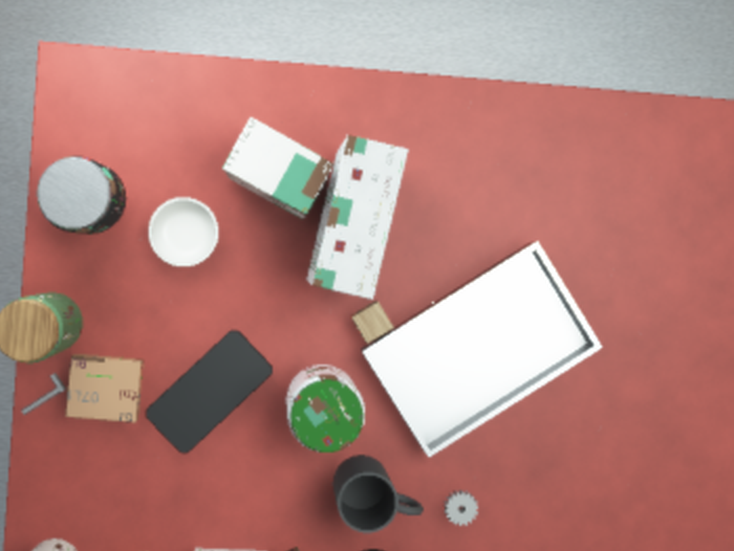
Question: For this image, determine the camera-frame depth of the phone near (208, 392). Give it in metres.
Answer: 1.30

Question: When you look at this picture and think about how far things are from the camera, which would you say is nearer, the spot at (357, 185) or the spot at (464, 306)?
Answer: spot at (357, 185)

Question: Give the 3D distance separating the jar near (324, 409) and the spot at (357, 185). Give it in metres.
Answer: 0.25

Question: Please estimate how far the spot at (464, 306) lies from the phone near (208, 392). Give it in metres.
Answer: 0.32

